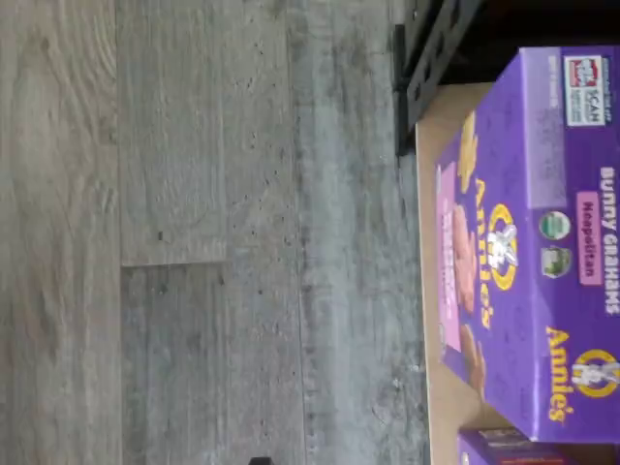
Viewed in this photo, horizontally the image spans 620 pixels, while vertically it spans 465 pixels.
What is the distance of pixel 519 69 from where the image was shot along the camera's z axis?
209 millimetres

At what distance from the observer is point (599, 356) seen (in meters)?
0.196

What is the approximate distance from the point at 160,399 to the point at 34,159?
21.9 centimetres

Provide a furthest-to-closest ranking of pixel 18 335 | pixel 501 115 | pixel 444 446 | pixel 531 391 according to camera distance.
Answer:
pixel 18 335, pixel 444 446, pixel 501 115, pixel 531 391

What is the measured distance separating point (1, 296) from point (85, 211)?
0.307 feet

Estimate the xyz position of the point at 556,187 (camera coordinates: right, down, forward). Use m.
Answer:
(0.082, -0.019, 0.201)

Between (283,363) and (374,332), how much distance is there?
7.7 cm

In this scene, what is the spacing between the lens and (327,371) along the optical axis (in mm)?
464

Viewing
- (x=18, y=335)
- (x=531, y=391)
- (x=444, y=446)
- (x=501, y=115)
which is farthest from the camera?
(x=18, y=335)

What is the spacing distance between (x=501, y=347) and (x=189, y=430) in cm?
29.9

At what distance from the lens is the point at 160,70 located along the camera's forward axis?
48.6 centimetres

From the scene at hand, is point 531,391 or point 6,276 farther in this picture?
point 6,276

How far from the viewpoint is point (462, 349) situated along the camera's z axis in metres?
0.312

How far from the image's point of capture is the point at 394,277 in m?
0.472

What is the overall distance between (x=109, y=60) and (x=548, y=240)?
1.341ft

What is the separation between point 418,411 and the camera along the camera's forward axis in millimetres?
463

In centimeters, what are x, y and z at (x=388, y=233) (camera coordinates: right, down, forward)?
(5.8, -0.7, 47.5)

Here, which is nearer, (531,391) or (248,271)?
(531,391)

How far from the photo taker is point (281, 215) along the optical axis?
18.71 inches

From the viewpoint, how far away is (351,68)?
488mm

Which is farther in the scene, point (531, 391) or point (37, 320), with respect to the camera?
point (37, 320)

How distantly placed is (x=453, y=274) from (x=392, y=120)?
201 mm

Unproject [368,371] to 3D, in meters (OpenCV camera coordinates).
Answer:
(0.040, 0.102, 0.464)
